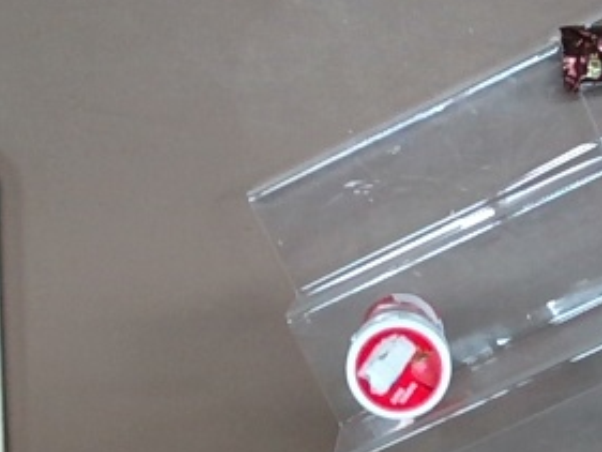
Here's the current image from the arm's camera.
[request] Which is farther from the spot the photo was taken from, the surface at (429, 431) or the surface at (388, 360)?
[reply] surface at (429, 431)
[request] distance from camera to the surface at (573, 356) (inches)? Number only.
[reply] 21.6
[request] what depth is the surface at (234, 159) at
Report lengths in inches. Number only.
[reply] 23.0
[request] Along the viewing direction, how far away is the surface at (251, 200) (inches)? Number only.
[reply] 23.0
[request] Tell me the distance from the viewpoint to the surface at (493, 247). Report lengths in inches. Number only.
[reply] 22.2
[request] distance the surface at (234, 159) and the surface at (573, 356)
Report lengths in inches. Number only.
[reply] 10.4
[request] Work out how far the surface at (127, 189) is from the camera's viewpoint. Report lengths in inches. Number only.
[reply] 23.6
